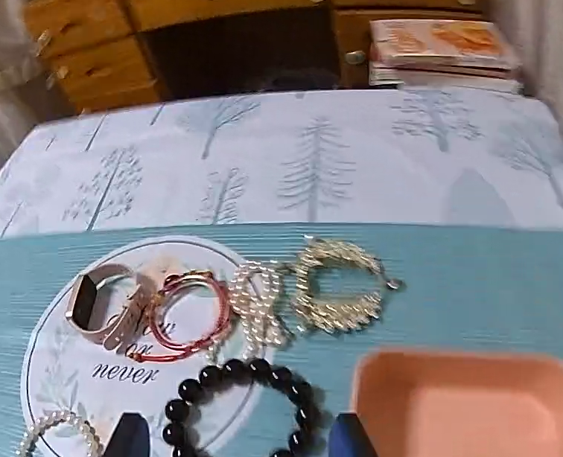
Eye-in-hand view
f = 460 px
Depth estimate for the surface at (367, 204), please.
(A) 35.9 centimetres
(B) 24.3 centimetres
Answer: (A)
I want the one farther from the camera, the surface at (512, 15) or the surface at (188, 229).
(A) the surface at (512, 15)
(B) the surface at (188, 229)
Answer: (A)
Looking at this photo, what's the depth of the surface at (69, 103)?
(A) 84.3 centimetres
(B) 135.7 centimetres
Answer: (B)
